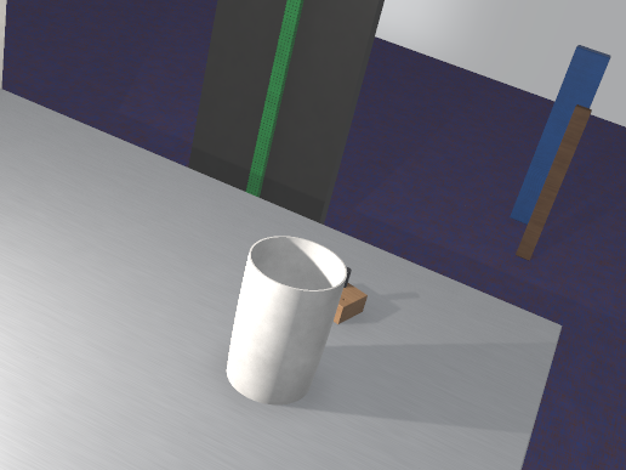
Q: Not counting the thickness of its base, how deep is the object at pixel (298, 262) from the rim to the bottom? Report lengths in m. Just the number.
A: 0.173
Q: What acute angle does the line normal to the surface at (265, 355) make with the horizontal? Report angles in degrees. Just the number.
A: 2
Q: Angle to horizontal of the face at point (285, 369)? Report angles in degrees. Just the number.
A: 88
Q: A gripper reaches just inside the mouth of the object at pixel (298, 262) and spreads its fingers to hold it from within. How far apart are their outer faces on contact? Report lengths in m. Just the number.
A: 0.118
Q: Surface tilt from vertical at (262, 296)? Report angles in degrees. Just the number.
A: 0
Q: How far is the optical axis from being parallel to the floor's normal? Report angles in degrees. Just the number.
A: 62
